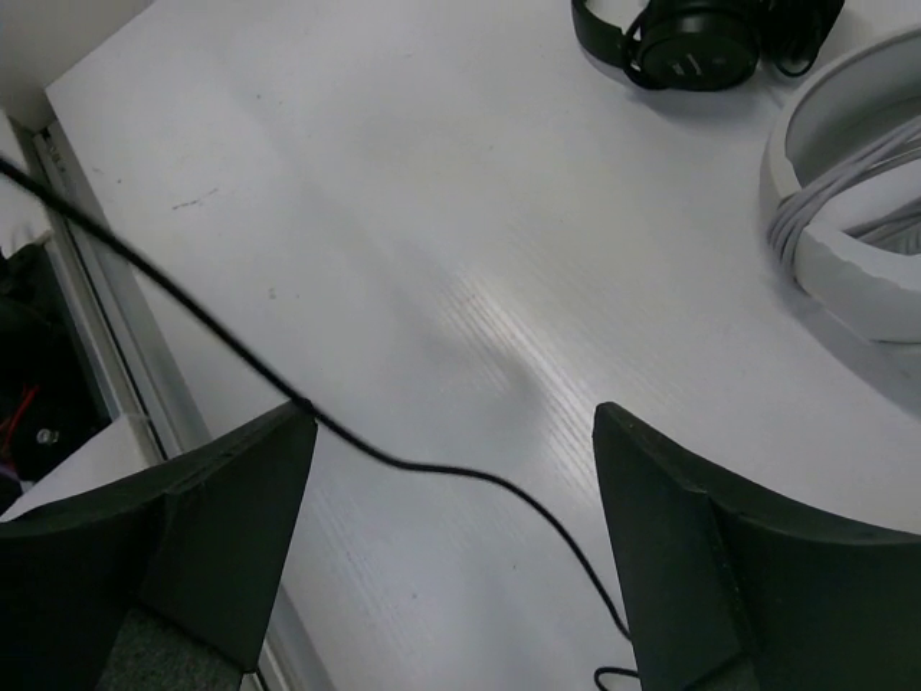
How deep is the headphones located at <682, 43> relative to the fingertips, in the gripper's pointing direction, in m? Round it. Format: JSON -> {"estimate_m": 0.25}
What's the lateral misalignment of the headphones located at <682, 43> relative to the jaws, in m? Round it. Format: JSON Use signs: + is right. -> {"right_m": 0.12}
